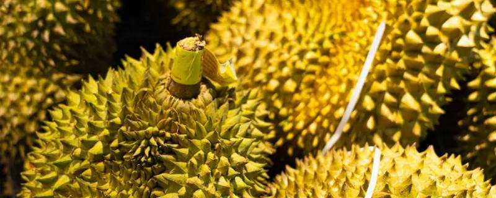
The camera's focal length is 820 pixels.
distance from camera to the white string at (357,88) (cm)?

76.8 cm.

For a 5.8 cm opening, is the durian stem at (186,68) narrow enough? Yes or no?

Yes.

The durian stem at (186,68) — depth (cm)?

67.1 cm.

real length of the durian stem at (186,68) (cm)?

5.2 cm.

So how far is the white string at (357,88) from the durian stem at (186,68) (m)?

0.181 m.

